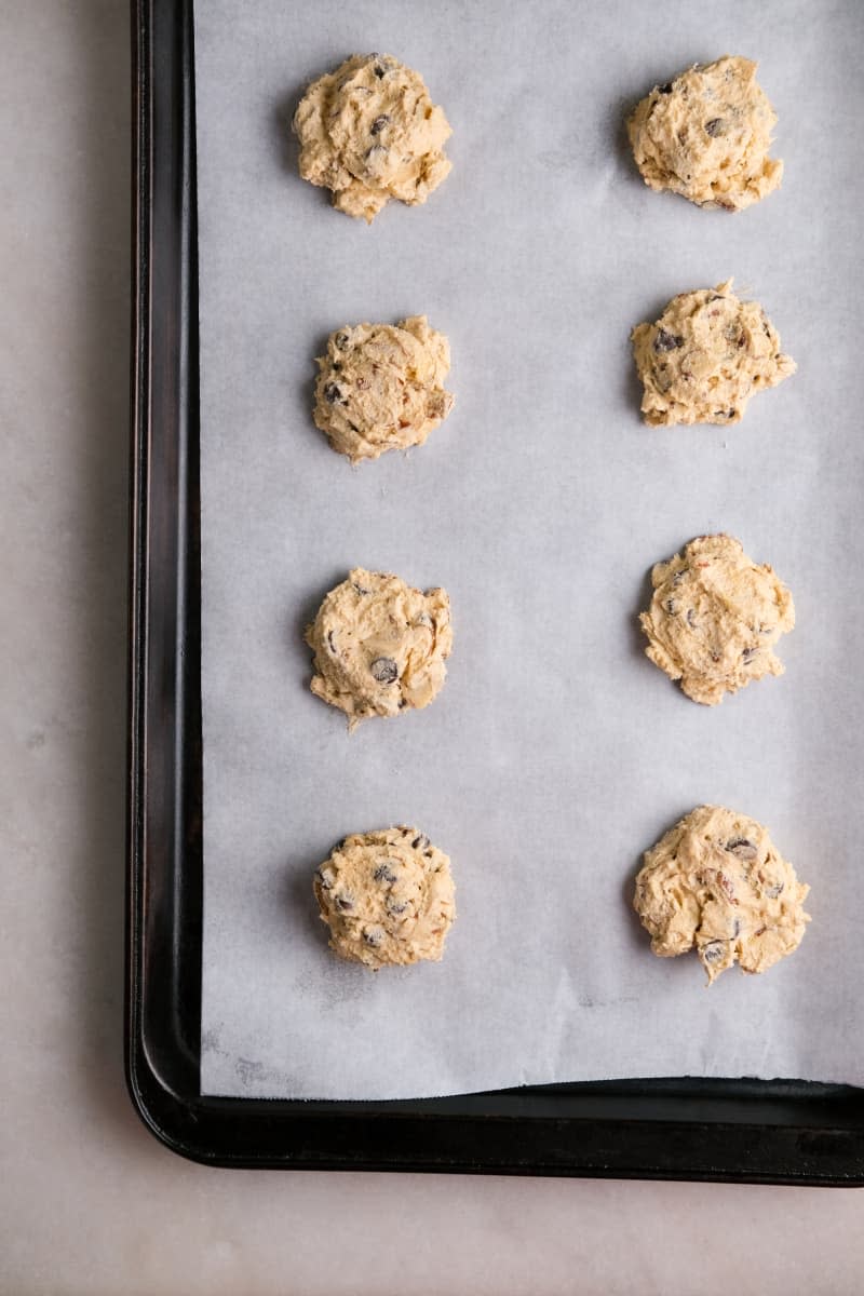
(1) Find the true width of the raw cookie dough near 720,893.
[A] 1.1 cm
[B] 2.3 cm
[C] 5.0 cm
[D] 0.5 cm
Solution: C
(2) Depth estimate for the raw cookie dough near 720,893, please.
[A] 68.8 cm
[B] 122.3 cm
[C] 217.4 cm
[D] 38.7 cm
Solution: D
